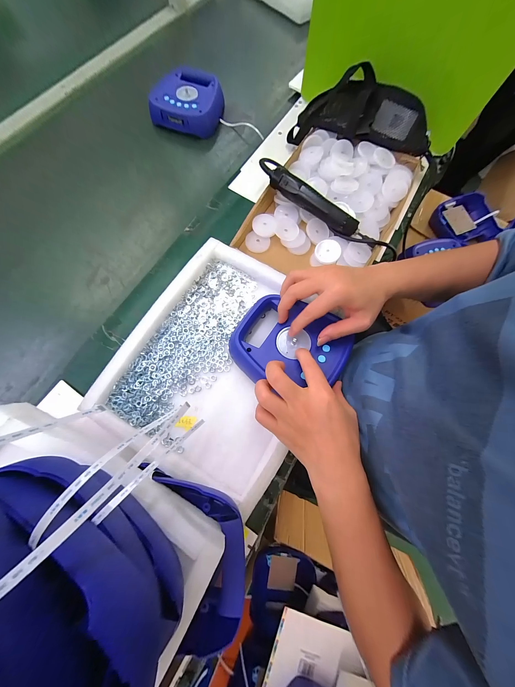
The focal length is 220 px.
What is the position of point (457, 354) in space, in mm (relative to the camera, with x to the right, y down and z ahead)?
(200, 11, 217)

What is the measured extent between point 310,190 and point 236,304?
27.0cm

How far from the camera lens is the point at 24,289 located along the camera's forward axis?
0.41m

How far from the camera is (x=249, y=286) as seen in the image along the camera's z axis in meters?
0.41

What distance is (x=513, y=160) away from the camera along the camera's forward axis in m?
1.02

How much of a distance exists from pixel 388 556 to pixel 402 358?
21.0 cm

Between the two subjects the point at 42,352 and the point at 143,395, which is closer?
the point at 143,395

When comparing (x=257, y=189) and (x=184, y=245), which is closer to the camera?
(x=184, y=245)

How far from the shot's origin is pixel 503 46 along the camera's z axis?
349 mm

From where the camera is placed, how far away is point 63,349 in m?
0.38

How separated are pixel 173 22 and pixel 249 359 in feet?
3.62

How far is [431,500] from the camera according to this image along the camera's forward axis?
173 millimetres

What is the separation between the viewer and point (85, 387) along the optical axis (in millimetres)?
358

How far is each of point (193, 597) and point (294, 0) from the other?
1.38 metres

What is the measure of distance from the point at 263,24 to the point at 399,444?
4.031ft

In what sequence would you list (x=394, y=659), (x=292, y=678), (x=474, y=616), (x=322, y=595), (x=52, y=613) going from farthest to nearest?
(x=322, y=595) > (x=292, y=678) > (x=394, y=659) > (x=474, y=616) > (x=52, y=613)

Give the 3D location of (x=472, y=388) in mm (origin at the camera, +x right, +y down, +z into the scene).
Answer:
(188, 39, 190)

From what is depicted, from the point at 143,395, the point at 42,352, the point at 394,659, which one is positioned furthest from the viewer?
the point at 42,352

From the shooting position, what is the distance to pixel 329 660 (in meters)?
0.45

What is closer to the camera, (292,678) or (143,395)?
(143,395)

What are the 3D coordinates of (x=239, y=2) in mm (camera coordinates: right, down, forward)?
(-54, -1034, 660)

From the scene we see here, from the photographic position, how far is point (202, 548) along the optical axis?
0.722 feet

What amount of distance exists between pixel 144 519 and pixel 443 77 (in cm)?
79.6
